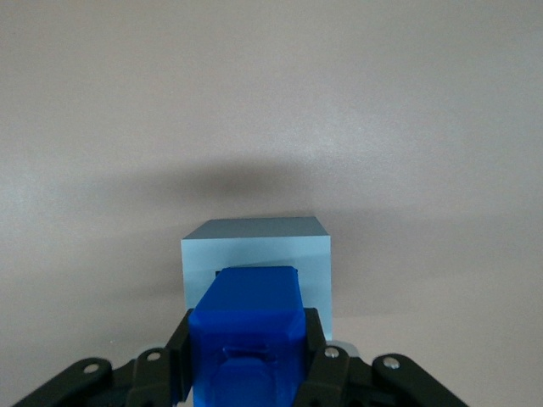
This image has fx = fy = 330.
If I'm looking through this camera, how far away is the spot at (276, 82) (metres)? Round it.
0.27 metres
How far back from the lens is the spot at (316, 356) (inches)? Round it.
4 inches
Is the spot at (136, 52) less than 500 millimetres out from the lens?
Yep
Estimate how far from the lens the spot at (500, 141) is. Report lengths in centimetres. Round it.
27 centimetres
